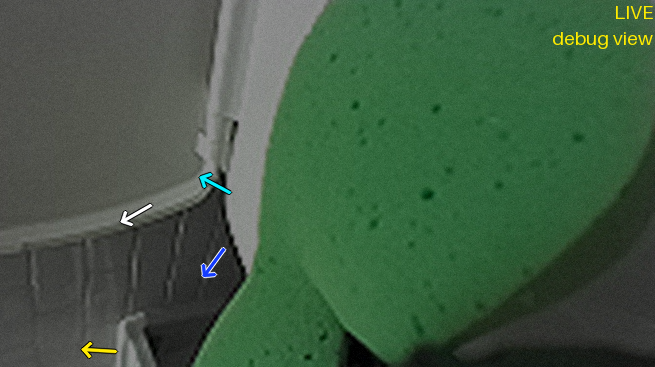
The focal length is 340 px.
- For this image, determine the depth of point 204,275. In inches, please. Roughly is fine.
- ~33 inches
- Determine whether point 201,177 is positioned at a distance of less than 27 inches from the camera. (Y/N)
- Y
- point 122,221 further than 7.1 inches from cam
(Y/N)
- Y
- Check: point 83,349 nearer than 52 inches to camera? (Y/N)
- Y
